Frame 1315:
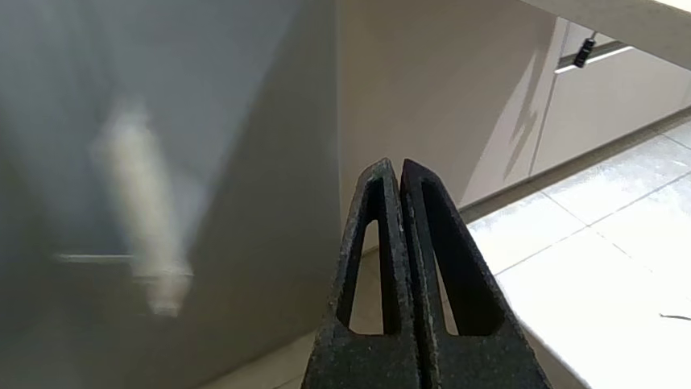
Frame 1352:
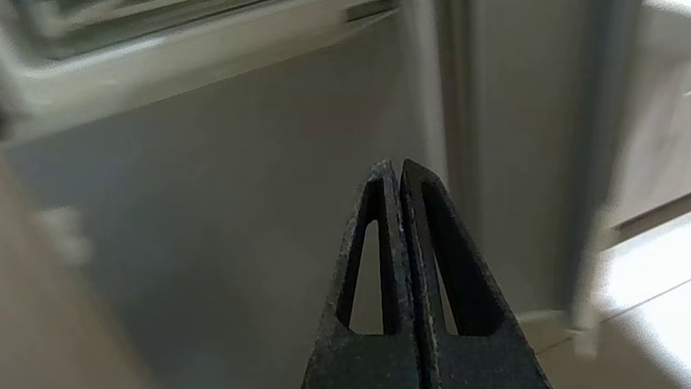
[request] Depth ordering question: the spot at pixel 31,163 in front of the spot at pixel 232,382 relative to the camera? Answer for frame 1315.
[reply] yes
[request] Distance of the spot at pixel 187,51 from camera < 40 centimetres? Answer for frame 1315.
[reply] no
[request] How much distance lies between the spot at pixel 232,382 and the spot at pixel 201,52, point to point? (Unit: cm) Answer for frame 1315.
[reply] 75.2
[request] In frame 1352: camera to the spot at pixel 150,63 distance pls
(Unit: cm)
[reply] 72.3
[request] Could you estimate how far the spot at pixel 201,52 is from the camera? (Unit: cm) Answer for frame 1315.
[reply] 72.4
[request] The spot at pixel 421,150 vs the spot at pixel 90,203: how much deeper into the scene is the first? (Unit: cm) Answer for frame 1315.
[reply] 55.8
